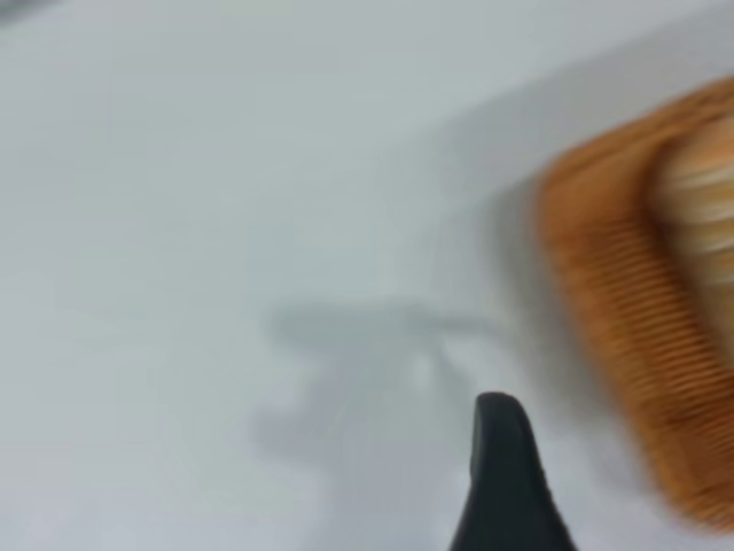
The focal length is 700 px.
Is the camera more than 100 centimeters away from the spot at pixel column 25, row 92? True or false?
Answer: False.
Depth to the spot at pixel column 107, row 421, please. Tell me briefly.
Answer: 43.2 centimeters or so.
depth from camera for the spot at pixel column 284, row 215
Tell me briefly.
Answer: Roughly 44.3 centimeters from the viewpoint.
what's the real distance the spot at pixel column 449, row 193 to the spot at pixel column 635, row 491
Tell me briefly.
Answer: 21.5 centimeters
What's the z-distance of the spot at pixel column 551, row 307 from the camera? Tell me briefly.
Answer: Roughly 43.9 centimeters.
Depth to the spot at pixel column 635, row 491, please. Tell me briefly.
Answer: The depth is 42.9 centimeters.
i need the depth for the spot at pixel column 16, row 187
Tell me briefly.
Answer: 44.2 centimeters or so.
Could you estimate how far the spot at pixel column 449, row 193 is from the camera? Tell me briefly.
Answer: Maybe 44.5 centimeters.
